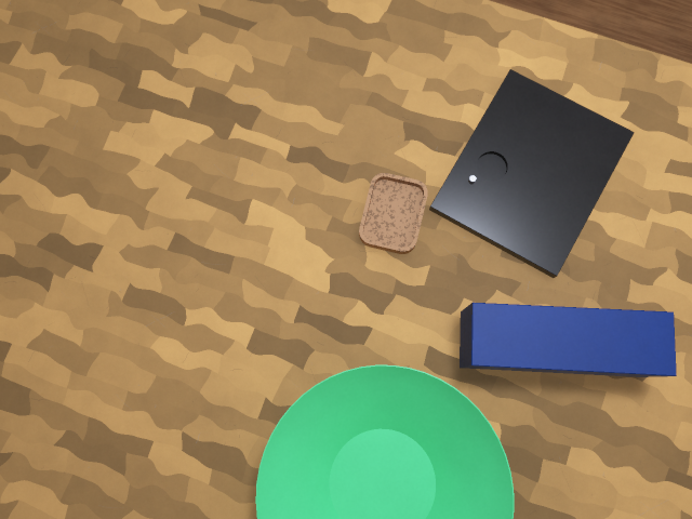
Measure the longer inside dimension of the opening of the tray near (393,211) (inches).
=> ~3.1 in
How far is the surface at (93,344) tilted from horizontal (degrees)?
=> ~0 deg
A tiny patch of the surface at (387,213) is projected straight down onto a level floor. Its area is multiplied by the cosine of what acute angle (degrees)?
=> ~0 deg
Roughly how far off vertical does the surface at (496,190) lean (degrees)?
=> ~90 deg
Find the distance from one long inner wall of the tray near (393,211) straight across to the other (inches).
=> ~2.3 in
